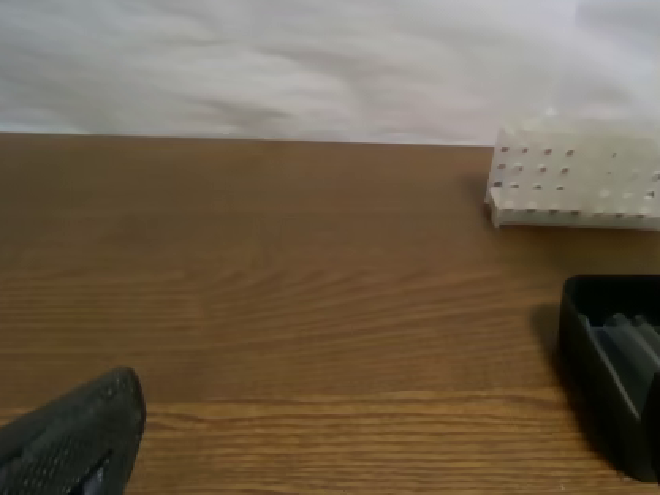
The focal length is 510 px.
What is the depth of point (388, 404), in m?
0.303
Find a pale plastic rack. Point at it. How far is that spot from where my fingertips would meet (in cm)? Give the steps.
Where the fingertips would meet: pixel (391, 400), depth ~ 9.7 cm
Pale plastic rack: pixel (584, 173), depth ~ 47.5 cm
Forward = object depth - fingertip depth = 47.5 - 9.7 = 37.8 cm
Right of the fingertips ~ 18.0 cm
Down from the fingertips ~ -7.2 cm
Total distance = sqrt(forward**2 + right**2 + down**2) = sqrt(37.8**2 + 18.0**2 + (-7.2)**2) = 42.5 cm
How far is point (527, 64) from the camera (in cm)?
60.6
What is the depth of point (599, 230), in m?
0.500
